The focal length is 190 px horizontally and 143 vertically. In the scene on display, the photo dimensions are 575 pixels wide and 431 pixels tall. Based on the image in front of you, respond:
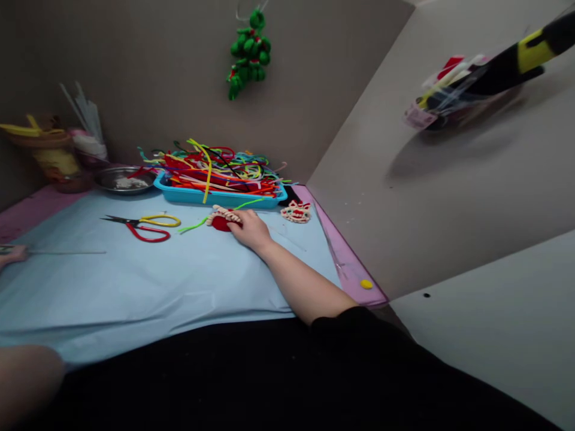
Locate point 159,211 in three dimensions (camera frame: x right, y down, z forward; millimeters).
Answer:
(-322, -15, 432)

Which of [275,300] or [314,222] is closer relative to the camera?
[275,300]

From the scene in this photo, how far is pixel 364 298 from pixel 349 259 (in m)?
0.120

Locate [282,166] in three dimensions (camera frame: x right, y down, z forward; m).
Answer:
(-0.020, -0.222, 0.650)

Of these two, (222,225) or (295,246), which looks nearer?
(222,225)

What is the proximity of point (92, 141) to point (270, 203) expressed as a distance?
526mm

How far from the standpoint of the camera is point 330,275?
0.445m

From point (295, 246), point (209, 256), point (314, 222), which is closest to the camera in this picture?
point (209, 256)

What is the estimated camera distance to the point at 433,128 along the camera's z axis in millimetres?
344

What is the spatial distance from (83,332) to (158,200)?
0.374 metres

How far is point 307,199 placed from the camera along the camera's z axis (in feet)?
2.352

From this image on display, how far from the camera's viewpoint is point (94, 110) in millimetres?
407

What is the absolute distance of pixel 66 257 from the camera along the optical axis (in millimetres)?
281

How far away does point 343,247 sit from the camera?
54.9 cm

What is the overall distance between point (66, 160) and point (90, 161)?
154 mm

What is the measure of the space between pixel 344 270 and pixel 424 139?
0.393 metres

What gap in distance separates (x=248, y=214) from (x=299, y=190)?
395 mm

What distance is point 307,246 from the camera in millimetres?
500

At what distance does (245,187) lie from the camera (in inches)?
21.08

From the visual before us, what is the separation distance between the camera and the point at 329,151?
0.680m

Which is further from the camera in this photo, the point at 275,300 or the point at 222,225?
the point at 222,225

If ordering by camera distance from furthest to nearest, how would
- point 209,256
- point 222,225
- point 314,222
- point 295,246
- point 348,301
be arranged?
1. point 314,222
2. point 295,246
3. point 222,225
4. point 209,256
5. point 348,301

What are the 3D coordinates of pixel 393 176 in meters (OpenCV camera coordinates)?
(0.228, -0.115, 0.456)
